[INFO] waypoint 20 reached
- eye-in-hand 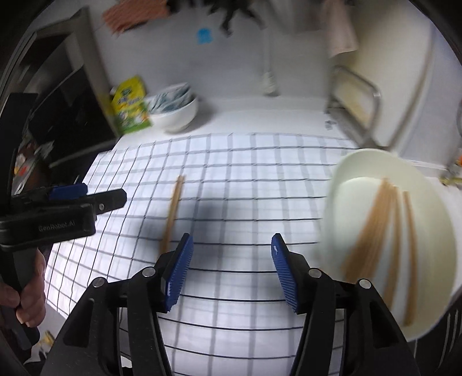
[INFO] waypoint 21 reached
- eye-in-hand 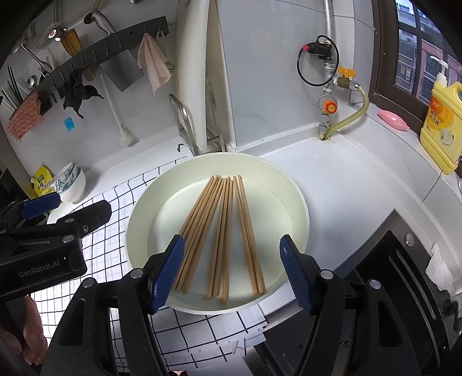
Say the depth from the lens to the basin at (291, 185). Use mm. 281
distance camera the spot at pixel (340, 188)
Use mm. 358
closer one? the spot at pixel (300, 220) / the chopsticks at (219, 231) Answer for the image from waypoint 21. spot at pixel (300, 220)
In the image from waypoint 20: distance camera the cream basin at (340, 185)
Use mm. 251
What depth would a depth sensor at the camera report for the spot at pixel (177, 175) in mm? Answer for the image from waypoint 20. 338
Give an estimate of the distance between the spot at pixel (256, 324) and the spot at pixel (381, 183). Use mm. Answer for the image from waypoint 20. 313
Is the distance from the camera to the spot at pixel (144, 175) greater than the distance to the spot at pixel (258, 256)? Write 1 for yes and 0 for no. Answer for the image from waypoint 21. 1
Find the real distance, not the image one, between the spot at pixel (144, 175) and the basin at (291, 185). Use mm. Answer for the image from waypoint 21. 358
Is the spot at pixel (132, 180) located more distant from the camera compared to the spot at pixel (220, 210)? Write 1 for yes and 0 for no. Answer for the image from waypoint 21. 1
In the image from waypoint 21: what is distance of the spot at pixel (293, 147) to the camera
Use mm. 471
